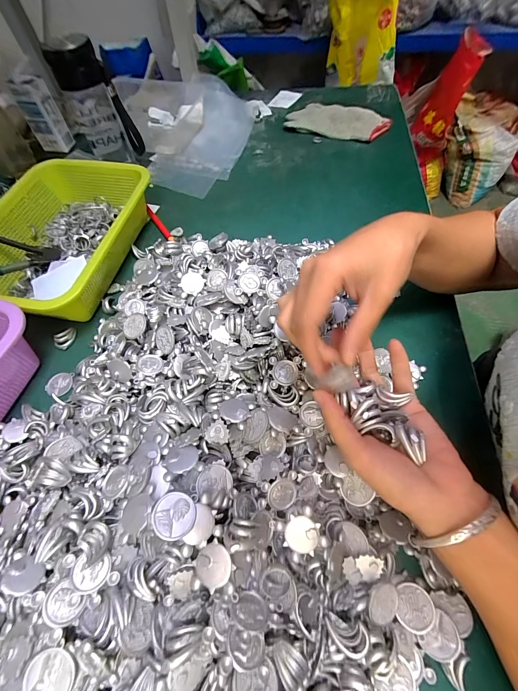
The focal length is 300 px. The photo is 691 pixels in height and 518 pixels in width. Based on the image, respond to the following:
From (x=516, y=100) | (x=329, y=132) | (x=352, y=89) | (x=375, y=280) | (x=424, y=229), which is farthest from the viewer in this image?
(x=516, y=100)

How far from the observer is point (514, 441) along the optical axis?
19.4 cm

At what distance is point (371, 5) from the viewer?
112.9 centimetres

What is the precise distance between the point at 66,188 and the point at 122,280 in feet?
0.638

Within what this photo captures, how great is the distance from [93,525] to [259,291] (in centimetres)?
24.6

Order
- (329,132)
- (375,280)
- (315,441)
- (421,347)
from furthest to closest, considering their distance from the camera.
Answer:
(329,132) → (421,347) → (315,441) → (375,280)

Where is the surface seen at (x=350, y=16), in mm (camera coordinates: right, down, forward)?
(352, -1271, 1142)

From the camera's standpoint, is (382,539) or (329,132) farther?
(329,132)

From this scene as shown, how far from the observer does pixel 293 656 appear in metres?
0.191

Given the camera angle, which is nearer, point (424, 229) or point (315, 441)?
point (424, 229)

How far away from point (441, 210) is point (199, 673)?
6.482 ft

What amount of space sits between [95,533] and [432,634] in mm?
260

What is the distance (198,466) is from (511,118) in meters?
2.272

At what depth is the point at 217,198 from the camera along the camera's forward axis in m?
0.515

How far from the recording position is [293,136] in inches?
23.40

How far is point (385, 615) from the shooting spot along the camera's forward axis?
222 mm

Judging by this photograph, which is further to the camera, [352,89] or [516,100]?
[516,100]

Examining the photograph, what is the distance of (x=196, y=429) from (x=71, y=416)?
14.9cm

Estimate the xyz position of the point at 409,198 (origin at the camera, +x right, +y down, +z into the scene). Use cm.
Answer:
(24.8, -24.2, 48.8)

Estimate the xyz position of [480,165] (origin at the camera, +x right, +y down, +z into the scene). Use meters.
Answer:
(1.071, -0.873, 1.431)

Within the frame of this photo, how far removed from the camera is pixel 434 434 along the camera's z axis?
0.707ft

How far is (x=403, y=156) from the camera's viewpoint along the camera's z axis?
0.527m

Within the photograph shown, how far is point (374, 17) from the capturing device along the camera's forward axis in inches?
45.59
